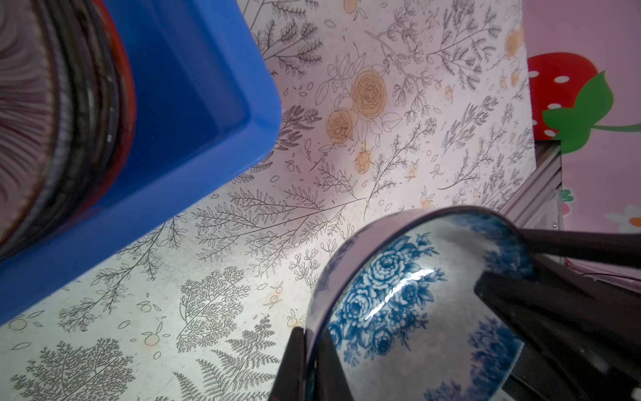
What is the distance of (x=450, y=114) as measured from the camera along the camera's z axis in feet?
0.835

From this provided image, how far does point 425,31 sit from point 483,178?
19.5 centimetres

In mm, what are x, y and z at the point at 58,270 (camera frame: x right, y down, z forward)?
(-73, 16, 64)

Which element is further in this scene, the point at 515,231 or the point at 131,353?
the point at 131,353

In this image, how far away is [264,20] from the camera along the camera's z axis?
0.159 m

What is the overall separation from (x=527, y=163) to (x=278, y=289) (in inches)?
16.15

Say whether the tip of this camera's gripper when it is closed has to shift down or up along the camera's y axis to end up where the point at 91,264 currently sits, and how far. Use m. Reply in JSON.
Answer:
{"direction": "up", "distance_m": 0.036}

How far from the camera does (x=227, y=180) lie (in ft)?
0.258

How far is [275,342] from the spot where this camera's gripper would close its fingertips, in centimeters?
14.6

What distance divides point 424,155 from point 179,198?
251 millimetres

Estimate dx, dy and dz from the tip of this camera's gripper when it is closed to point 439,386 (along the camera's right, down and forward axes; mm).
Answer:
(72, 41, 30)

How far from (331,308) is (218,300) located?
0.146 m

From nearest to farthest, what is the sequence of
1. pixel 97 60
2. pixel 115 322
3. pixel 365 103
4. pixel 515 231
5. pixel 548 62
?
pixel 97 60, pixel 515 231, pixel 115 322, pixel 365 103, pixel 548 62

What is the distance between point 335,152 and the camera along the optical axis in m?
0.204

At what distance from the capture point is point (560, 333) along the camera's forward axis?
0.083m

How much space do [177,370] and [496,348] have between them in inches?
8.87

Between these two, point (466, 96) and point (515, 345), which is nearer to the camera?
point (515, 345)

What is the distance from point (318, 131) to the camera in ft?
0.634

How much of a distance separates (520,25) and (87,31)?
0.415 metres

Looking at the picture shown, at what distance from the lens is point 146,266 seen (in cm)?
16.0

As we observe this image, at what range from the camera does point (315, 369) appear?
0.249 feet

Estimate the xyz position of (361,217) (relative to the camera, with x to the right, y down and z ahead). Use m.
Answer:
(0.052, 0.007, 0.232)

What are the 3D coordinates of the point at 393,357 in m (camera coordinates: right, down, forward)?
(0.050, 0.084, 0.138)

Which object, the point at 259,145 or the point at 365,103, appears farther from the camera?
the point at 365,103

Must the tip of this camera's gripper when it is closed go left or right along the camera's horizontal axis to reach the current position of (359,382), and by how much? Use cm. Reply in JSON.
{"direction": "right", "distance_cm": 2.8}

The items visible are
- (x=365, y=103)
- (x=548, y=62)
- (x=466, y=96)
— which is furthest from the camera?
(x=548, y=62)

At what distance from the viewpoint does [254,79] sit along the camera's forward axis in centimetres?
7.5
